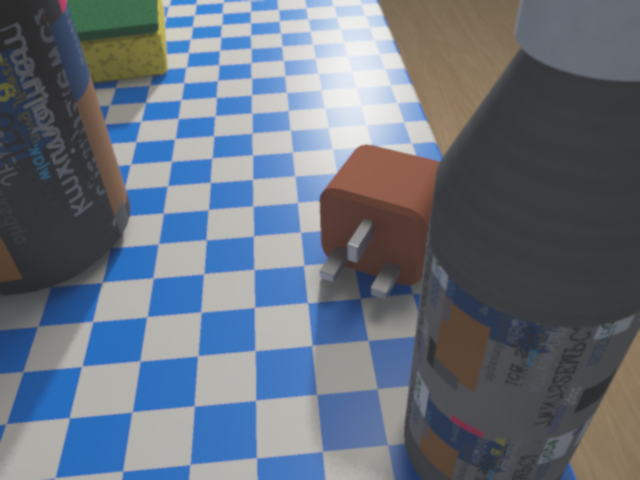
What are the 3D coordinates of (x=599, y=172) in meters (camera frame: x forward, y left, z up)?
(0.102, -0.047, 0.011)

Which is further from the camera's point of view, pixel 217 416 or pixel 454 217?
pixel 217 416

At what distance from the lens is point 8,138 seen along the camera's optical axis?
0.665 feet

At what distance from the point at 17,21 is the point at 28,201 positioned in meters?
0.064

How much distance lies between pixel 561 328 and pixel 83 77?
0.630ft

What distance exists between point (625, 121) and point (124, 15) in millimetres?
349

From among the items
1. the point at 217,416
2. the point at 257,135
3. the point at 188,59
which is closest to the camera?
the point at 217,416

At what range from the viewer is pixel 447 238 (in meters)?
0.125

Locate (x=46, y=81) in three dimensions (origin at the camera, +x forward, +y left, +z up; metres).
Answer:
(0.206, 0.094, 0.054)

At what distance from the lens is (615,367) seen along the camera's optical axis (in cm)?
13.6

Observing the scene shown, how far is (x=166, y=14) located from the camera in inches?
18.19

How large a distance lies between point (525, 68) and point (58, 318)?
0.671ft

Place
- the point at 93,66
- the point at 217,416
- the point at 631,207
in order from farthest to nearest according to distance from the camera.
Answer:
1. the point at 93,66
2. the point at 217,416
3. the point at 631,207

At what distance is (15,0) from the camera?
0.612 ft

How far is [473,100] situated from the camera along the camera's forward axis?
2063mm

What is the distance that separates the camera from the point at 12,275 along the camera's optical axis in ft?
0.774

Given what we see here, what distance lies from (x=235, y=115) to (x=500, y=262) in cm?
26.2

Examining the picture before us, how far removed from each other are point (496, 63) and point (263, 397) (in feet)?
7.453

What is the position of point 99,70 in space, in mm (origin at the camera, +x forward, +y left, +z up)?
(377, 139, 107)

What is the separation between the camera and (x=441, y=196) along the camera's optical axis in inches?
4.90

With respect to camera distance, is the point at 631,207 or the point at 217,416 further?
the point at 217,416

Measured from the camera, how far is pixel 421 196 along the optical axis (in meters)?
0.226
